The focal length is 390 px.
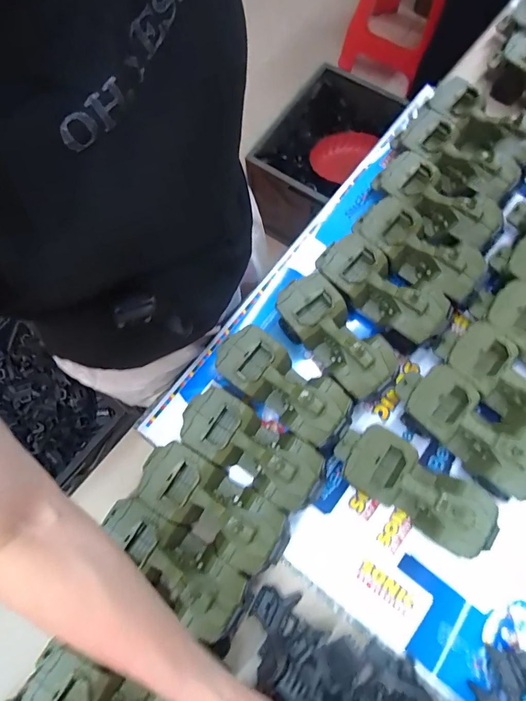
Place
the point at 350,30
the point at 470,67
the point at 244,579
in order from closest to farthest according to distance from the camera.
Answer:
the point at 244,579, the point at 470,67, the point at 350,30

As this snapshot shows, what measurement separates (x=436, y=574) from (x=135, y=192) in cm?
53.2

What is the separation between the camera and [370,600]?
476 millimetres

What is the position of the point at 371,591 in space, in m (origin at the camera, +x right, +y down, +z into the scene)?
(0.134, 0.297, 0.479)

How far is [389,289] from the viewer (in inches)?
20.13

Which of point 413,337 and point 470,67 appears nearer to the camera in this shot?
point 413,337

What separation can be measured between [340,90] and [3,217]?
1.345 meters

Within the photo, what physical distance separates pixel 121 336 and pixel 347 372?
0.269 metres

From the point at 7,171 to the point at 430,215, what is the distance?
562 millimetres

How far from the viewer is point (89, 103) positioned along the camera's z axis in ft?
0.572

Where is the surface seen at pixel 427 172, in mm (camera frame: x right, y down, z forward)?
(236, -255, 557)

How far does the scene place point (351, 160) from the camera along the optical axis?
1248 mm

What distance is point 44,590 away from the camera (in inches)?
10.46

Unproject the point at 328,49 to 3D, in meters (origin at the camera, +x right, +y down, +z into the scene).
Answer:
(0.249, -1.139, 1.472)

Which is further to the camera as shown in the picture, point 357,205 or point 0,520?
point 357,205

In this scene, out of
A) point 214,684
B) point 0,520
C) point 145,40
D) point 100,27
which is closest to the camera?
point 100,27

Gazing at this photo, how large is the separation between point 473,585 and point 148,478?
41.4cm

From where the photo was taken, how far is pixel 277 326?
0.580m

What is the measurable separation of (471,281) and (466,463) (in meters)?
0.234

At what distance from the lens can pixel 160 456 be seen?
1.541ft

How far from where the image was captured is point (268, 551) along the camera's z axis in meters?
0.435

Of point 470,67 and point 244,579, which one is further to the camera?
point 470,67

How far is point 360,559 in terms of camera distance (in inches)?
19.31
